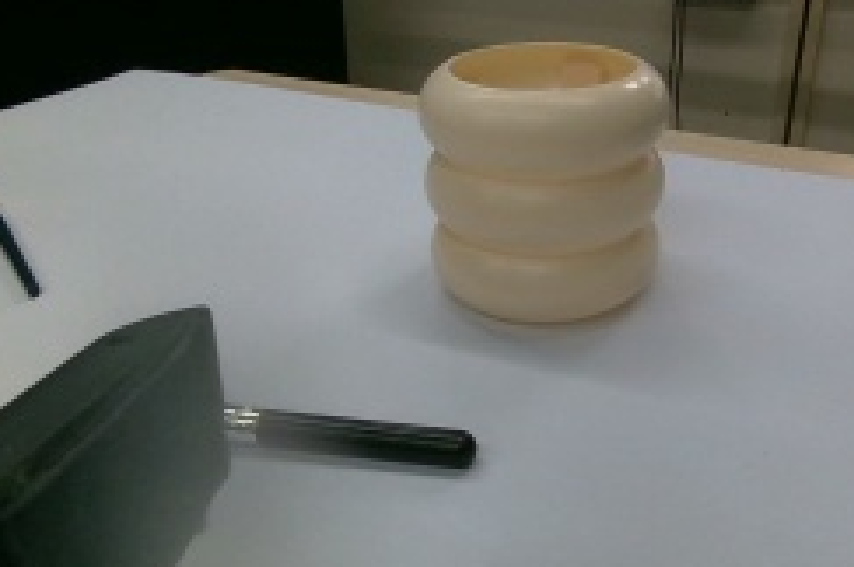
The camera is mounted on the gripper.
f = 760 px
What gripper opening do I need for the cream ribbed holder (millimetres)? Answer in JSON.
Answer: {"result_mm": 95}
